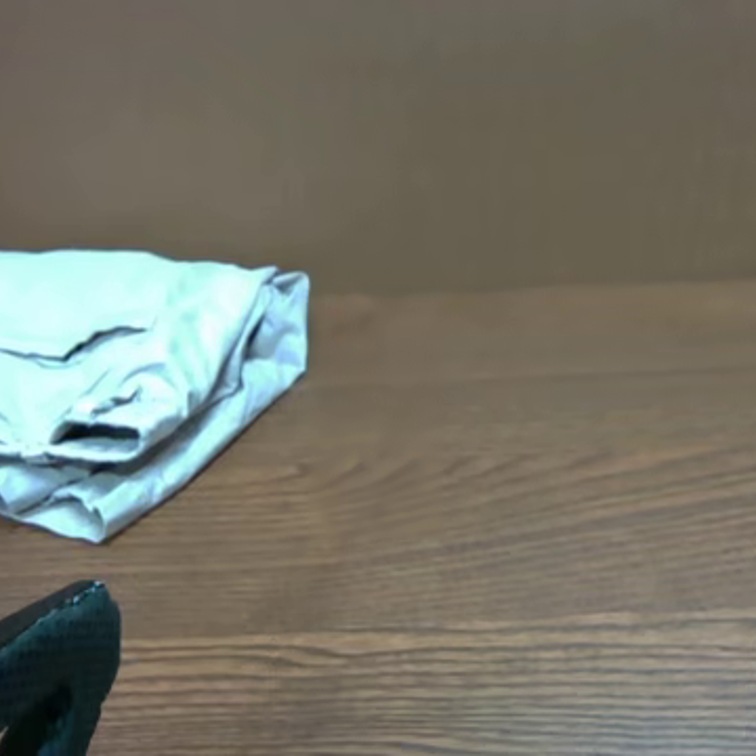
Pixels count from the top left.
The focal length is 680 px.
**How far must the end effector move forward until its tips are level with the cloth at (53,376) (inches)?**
12.3 inches

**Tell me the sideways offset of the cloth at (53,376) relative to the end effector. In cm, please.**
24.7 centimeters to the left

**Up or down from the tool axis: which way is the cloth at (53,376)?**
down

